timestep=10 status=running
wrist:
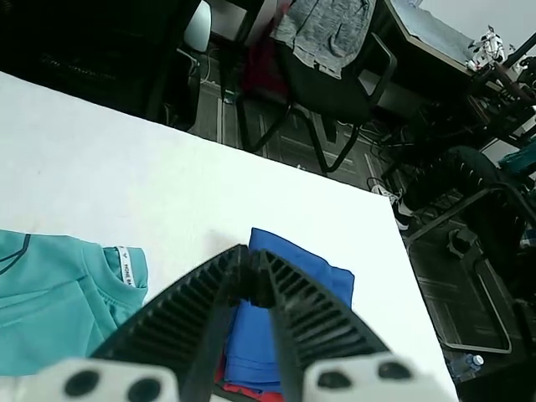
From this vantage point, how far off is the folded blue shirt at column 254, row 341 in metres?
Around 0.37 m
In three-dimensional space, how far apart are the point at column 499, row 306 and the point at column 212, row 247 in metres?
Around 2.05 m
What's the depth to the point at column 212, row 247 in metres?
Around 0.48 m
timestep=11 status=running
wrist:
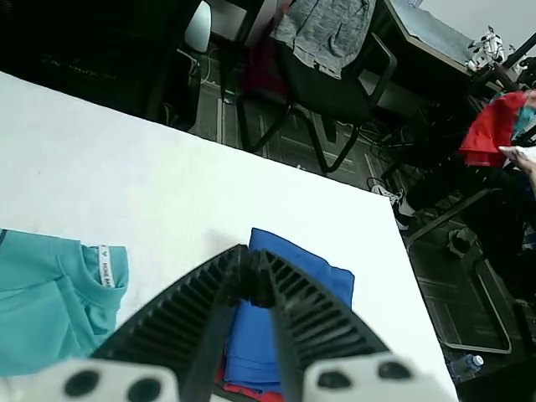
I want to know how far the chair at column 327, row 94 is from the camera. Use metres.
Around 1.64 m
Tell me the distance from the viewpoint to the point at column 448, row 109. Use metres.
Around 2.06 m
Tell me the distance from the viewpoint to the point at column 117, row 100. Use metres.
Around 0.84 m
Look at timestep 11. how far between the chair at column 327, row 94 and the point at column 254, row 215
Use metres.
Around 1.22 m
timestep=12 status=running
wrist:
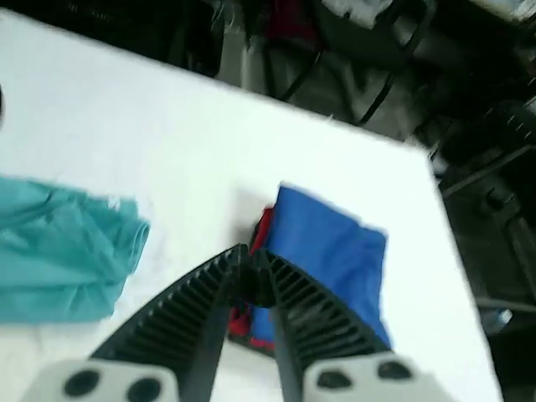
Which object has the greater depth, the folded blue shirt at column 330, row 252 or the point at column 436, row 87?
The point at column 436, row 87
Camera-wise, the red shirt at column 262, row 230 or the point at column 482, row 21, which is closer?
The red shirt at column 262, row 230
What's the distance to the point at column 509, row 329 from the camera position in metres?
Around 1.68 m
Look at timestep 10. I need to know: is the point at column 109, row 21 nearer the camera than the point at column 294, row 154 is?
Yes
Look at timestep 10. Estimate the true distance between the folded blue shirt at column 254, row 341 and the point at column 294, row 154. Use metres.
Around 1.57 m
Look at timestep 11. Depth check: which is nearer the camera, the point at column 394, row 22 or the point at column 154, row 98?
The point at column 154, row 98
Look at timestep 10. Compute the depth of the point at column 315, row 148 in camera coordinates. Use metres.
Around 2.00 m
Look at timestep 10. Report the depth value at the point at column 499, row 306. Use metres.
Around 2.02 m
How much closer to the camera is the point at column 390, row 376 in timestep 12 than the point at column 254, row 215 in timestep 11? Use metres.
0.47 m
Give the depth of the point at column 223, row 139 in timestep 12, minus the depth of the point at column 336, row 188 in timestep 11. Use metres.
-0.17 m
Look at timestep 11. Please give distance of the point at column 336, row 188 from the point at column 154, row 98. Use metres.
Around 0.48 m
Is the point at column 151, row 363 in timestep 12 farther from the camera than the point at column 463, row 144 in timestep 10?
No
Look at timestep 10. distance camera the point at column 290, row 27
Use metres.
Around 1.75 m
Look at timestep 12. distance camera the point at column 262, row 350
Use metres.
Around 0.37 m
